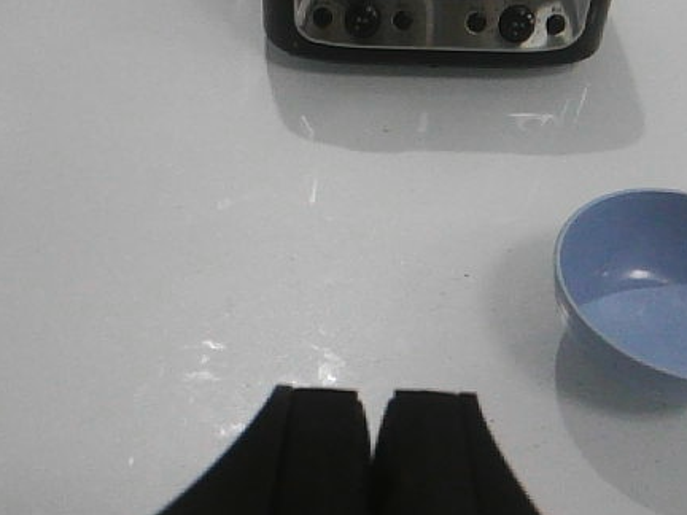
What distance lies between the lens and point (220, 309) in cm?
46.1

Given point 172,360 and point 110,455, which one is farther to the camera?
point 172,360

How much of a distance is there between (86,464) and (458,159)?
0.32m

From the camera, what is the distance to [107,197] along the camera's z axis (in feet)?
1.72

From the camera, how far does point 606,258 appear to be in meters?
0.46

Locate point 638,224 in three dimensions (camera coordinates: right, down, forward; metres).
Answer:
(0.175, -0.019, 0.458)

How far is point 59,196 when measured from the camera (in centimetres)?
52.6

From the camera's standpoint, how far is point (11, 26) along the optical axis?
0.67 metres

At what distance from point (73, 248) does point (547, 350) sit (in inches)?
11.60

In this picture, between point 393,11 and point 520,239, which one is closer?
point 520,239

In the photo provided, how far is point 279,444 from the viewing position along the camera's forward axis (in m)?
0.10

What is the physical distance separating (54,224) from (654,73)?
47.2 cm

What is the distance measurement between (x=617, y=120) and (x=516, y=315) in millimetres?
218

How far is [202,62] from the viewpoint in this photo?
634mm

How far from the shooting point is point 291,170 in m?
0.55

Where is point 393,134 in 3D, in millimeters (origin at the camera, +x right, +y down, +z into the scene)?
(37, -91, 574)

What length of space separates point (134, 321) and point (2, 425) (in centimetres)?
8.6

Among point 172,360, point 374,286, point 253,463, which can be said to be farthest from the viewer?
point 374,286

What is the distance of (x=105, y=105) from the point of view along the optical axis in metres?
0.59

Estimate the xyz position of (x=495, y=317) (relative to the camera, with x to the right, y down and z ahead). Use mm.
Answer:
(90, 35, 458)

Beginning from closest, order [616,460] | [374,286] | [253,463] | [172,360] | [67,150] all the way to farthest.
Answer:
[253,463], [616,460], [172,360], [374,286], [67,150]

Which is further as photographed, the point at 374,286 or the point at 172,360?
the point at 374,286

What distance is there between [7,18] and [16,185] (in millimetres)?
217
